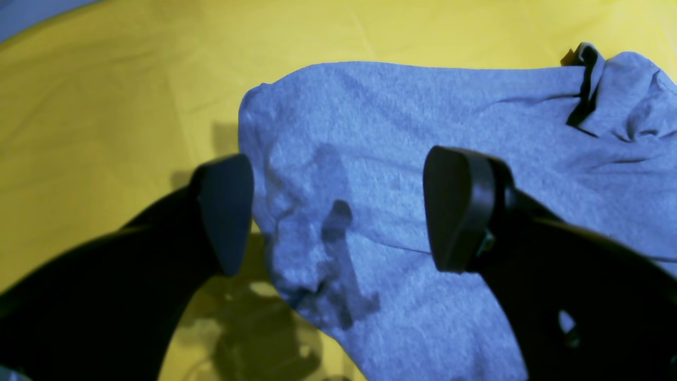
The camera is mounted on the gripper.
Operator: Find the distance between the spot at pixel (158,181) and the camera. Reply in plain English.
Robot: The distance between the lens and the spot at pixel (158,181) is 283 mm.
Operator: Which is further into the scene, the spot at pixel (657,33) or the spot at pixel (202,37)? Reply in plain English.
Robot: Of the spot at pixel (657,33) and the spot at pixel (202,37), the one with the larger depth is the spot at pixel (657,33).
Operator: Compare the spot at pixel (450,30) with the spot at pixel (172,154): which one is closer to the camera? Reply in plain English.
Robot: Out of the spot at pixel (450,30) and the spot at pixel (172,154), closest to the camera is the spot at pixel (172,154).
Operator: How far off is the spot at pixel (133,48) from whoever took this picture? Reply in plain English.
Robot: The spot at pixel (133,48) appears at a camera distance of 307 mm.
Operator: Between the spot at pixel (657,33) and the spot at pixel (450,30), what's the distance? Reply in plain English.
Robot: Straight-line distance, the spot at pixel (657,33) to the spot at pixel (450,30): 309 mm.
